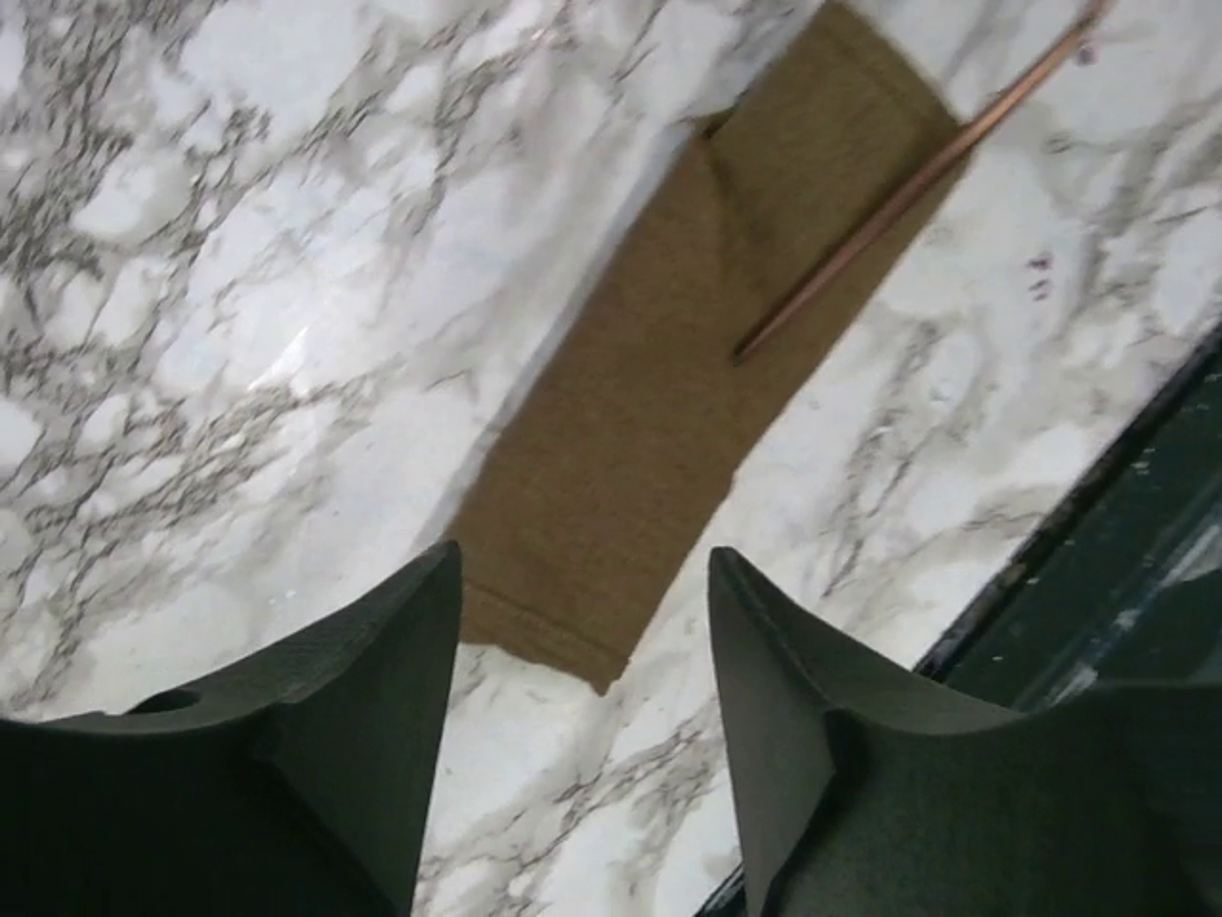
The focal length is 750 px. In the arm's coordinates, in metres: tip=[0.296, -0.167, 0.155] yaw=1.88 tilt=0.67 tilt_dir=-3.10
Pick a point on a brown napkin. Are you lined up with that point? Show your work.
Brown napkin: pixel (587, 507)
Spot straight below the gripper: (529, 442)
Gap right in the picture ≈ 0.021 m
Gap up in the picture ≈ -0.024 m
Picture right, in the arm's axes = (cos(yaw), sin(yaw)) = (cos(1.88), sin(1.88)) = (-0.304, 0.953)
Picture up, in the arm's axes = (-sin(yaw), cos(yaw)) = (-0.953, -0.304)
Move = gap right × picture right + gap up × picture up = 0.021 × (-0.304, 0.953) + (-0.024) × (-0.953, -0.304) = (0.016, 0.027) m
Goal = tip + move = (0.296, -0.167) + (0.016, 0.027) = (0.312, -0.140) m
Distance to move = √(0.016² + 0.027²) = 0.031 m
Lined up (within 0.02 m)? 0.031 ≥ 0.02, so no
